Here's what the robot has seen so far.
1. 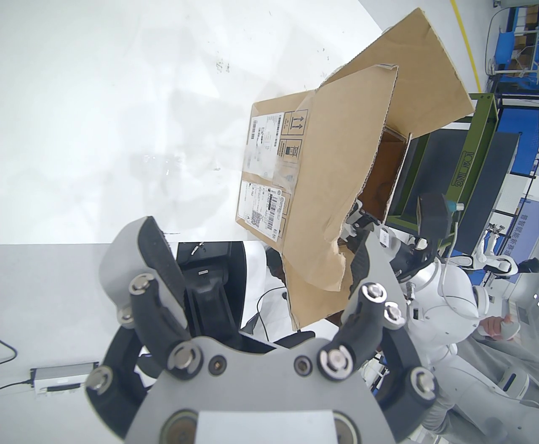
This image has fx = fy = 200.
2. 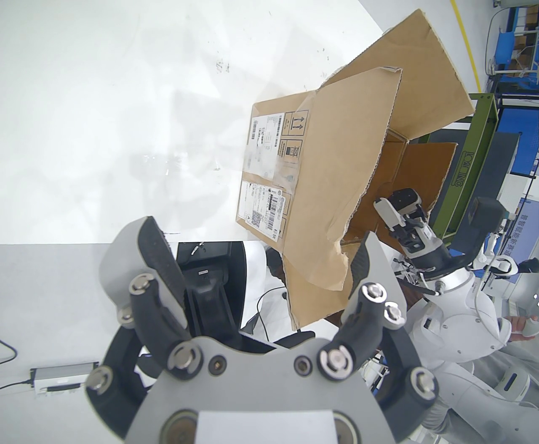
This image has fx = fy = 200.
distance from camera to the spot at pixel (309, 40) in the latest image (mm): 390
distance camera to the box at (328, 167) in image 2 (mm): 221
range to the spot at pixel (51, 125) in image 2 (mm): 230
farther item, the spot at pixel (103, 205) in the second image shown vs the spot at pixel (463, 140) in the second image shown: spot at pixel (463, 140) in the second image shown
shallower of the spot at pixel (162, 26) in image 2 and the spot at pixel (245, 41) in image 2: spot at pixel (162, 26) in image 2
